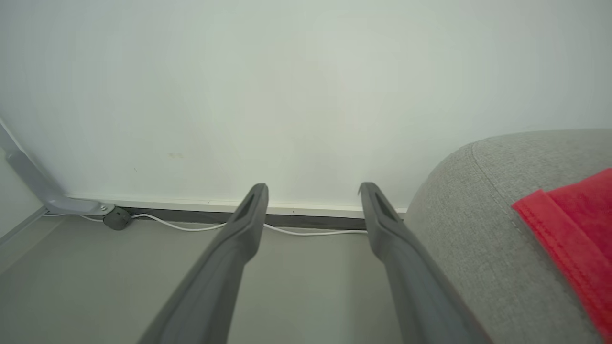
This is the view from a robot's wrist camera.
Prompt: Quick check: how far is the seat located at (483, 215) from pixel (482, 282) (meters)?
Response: That's roughly 0.048 m.

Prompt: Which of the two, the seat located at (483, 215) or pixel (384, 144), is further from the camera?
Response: That would be pixel (384, 144).

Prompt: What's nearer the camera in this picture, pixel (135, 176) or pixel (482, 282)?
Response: Pixel (482, 282) sits closer.

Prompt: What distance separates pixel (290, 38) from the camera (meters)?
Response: It's roughly 0.329 m from the lens.

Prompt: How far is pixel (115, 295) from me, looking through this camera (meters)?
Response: 0.434 m, roughly.

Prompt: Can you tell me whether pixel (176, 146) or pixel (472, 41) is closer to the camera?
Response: Pixel (472, 41) sits closer.

